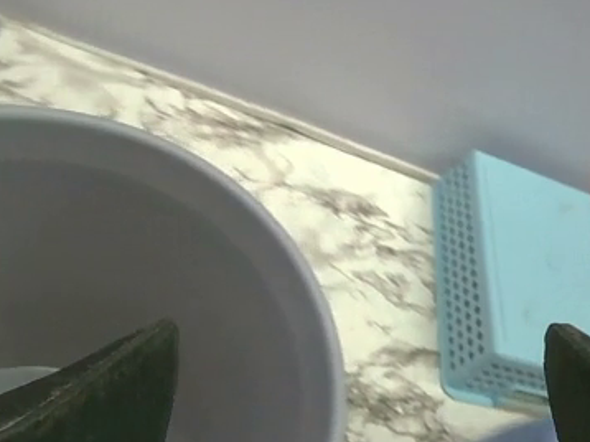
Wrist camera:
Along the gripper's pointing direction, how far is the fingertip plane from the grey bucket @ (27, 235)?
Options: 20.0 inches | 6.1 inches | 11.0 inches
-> 6.1 inches
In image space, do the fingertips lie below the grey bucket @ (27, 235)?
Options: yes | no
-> yes
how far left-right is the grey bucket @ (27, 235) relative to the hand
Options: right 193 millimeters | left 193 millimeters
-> left 193 millimeters
